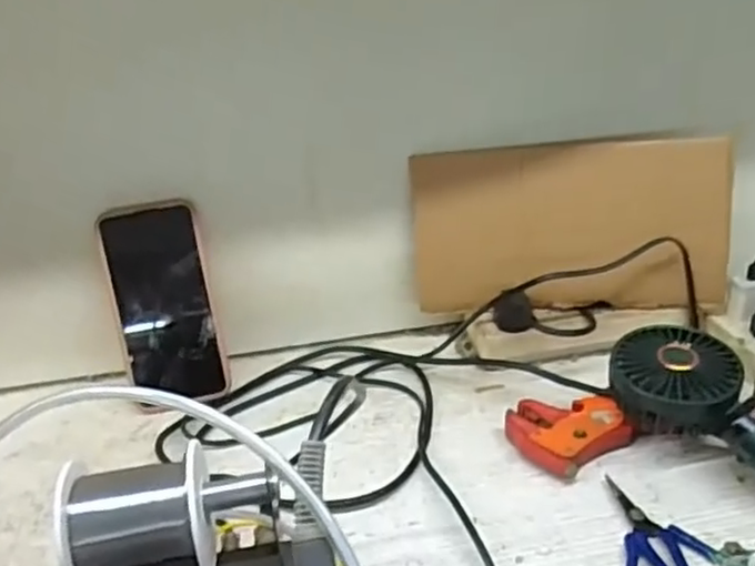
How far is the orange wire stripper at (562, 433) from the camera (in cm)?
55.8
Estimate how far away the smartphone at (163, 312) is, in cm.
62.5
